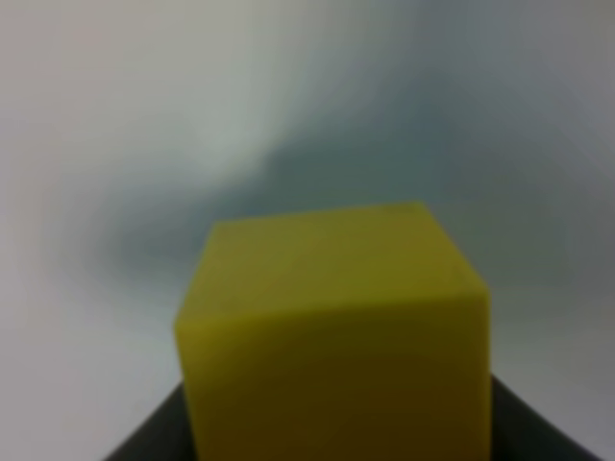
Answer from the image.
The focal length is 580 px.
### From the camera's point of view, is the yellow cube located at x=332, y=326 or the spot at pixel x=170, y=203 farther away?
spot at pixel x=170, y=203

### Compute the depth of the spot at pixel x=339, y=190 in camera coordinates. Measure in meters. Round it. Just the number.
0.15

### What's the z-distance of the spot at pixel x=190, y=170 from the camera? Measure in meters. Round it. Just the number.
0.15

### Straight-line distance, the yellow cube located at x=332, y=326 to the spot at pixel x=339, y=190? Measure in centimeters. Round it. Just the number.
7

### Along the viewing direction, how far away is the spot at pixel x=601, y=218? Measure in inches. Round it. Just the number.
6

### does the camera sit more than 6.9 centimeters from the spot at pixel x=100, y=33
yes

